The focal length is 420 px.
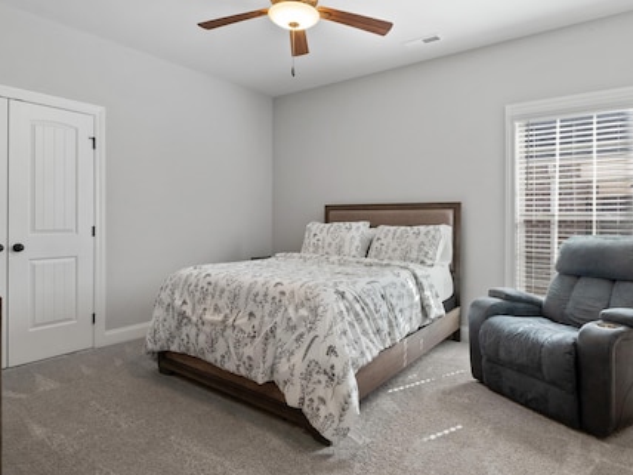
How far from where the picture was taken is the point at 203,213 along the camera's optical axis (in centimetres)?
474

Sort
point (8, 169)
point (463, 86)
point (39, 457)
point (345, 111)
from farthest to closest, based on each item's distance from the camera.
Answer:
point (345, 111) → point (463, 86) → point (8, 169) → point (39, 457)

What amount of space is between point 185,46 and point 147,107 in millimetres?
708

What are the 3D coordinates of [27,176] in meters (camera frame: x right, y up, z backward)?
(-2.31, 0.49, -3.42)

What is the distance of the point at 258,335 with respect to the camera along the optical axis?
2539 mm

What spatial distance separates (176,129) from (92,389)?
260 centimetres

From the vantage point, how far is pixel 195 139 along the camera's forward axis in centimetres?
460

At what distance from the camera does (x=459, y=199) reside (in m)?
4.06

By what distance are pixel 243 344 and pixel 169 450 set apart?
0.66 meters

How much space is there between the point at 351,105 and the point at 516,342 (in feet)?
10.6

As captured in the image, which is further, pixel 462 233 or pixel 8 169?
pixel 462 233

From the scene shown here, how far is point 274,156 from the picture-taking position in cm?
561

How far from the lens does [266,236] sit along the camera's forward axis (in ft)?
18.3

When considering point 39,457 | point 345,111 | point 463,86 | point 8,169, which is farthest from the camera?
point 345,111

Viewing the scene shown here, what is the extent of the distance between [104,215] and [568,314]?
3830 millimetres

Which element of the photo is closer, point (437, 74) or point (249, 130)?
point (437, 74)

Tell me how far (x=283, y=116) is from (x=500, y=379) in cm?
406

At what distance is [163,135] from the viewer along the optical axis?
4.30 metres

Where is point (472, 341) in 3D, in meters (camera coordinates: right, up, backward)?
(1.08, -0.71, -2.94)

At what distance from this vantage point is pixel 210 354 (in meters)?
2.78

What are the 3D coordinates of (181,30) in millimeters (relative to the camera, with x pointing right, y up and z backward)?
(-1154, 1775, -3583)

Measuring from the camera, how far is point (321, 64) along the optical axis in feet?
14.3
